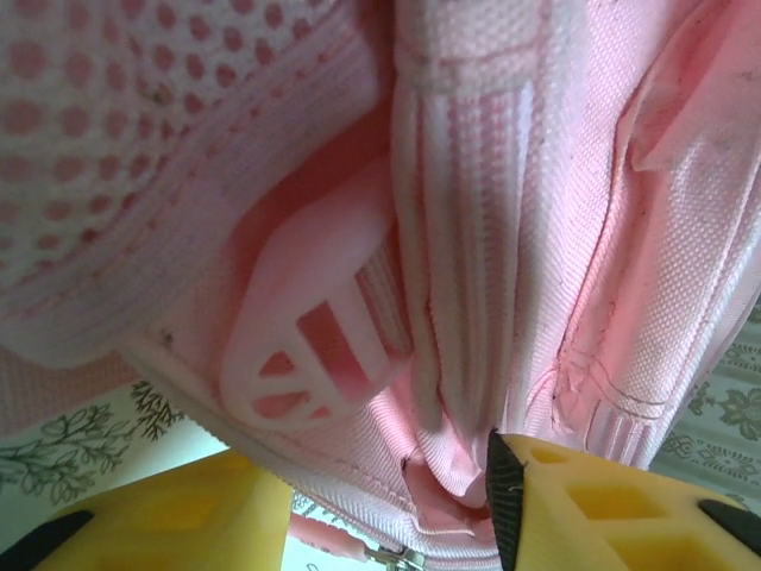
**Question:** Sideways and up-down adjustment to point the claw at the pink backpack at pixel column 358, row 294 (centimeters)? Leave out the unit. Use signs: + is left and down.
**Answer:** [0.6, -4.0]

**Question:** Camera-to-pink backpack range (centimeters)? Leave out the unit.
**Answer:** 7.0

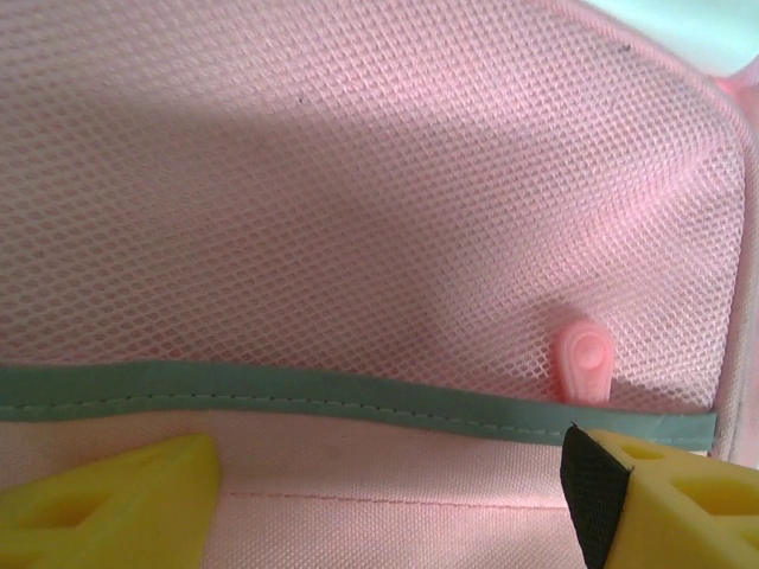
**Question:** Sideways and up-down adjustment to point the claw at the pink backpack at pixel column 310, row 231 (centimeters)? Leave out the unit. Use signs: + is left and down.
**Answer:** [1.6, -4.2]

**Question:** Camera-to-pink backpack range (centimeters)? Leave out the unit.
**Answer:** 9.0

